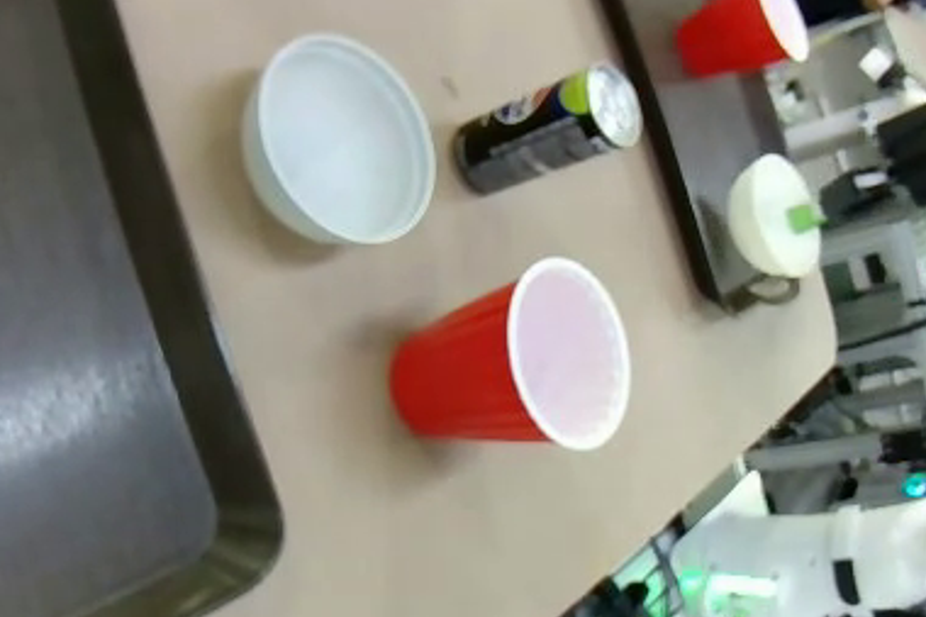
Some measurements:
Prompt: To separate the red cup located at (746,30) from the can located at (581,118) by inserting the gripper between them, on which side of the can located at (581,118) does it enter in the image, right or left?
A. right
B. left
Response: A.

Prompt: If you average the pixel positions of the can located at (581,118) and the red cup located at (746,30), is the result to the left or right of the can located at (581,118)?
A. left
B. right
Response: B.

Prompt: Pulled directly away from the camera, would the can located at (581,118) lead the way ahead of the red cup located at (746,30)?
A. yes
B. no
Response: B.

Prompt: If the camera may only move in a straight line, which of the can located at (581,118) or the red cup located at (746,30) is the shorter trip to bump?
A. the red cup
B. the can
Response: B.

